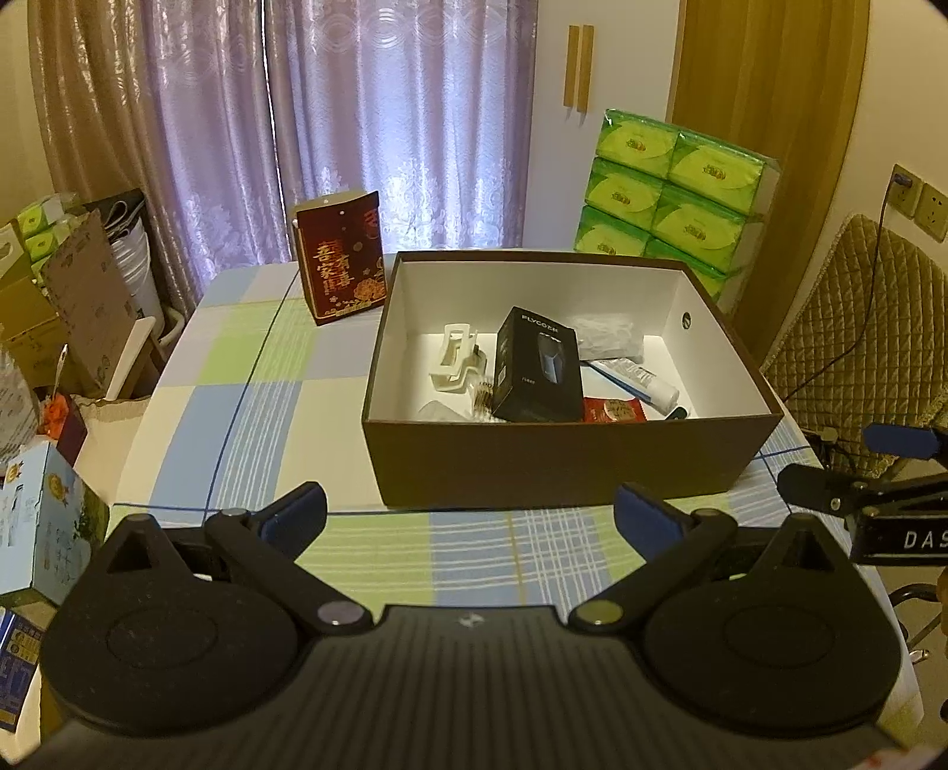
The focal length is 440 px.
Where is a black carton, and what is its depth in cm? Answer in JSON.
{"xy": [538, 386], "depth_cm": 40.9}
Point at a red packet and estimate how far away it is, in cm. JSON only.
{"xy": [337, 228], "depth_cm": 47.3}
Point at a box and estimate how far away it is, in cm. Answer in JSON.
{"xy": [426, 466], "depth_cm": 33.0}
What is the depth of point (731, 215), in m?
0.48
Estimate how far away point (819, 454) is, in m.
0.72
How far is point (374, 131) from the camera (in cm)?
127.8
